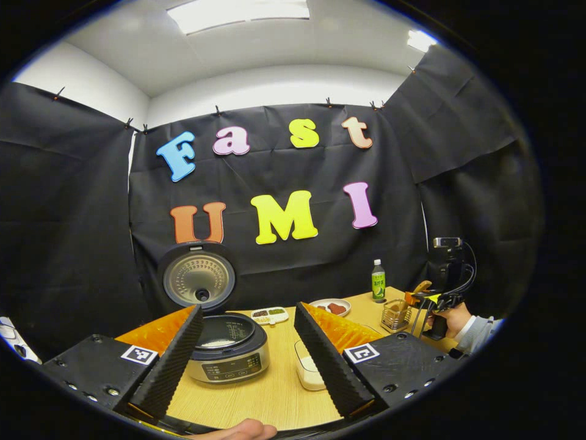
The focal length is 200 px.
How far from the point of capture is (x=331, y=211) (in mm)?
1053

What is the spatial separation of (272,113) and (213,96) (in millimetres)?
879

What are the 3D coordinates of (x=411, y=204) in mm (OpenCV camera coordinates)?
(735, -105, 1028)

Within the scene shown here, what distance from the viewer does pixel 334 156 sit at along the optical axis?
3.587 feet

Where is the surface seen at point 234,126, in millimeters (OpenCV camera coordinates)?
(-336, -668, 1053)

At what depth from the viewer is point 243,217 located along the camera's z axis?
979 millimetres

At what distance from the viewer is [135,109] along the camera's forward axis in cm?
113.6

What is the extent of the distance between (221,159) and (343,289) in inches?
42.33

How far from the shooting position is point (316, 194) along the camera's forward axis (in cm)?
106.6

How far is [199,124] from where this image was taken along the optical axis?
1.017m

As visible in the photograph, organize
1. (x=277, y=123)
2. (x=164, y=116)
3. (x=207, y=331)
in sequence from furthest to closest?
(x=164, y=116) > (x=277, y=123) > (x=207, y=331)

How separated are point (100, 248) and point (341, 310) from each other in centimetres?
114.9

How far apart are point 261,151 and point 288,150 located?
6.21 inches

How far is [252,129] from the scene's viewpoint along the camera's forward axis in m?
1.073

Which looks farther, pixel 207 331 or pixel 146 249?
pixel 146 249

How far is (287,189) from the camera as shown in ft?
3.449

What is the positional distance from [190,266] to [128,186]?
91.7 cm

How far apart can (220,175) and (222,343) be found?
2.997ft

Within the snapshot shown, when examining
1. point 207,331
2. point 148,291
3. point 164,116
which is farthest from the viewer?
point 164,116

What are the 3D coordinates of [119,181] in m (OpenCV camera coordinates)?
(-0.968, -0.265, 0.764)

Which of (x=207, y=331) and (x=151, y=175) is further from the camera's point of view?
(x=151, y=175)

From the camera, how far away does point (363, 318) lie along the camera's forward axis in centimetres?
57.3

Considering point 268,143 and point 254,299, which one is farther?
point 268,143
